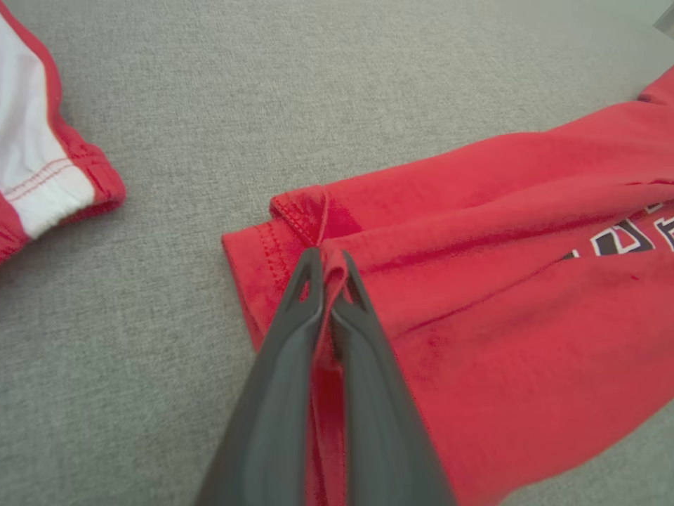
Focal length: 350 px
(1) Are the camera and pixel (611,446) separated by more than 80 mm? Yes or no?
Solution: Yes
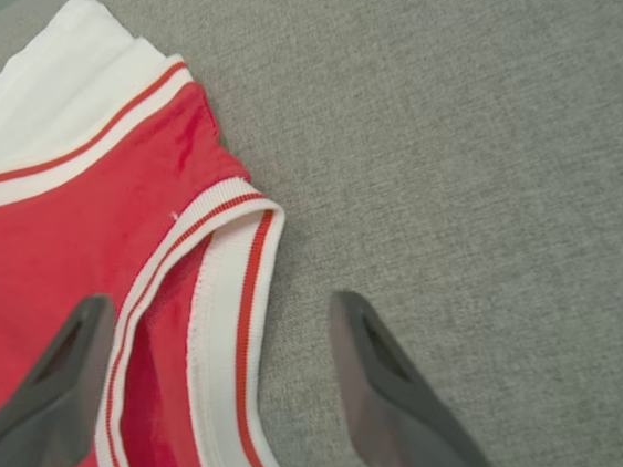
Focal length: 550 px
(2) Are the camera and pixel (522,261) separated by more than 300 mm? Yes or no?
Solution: No
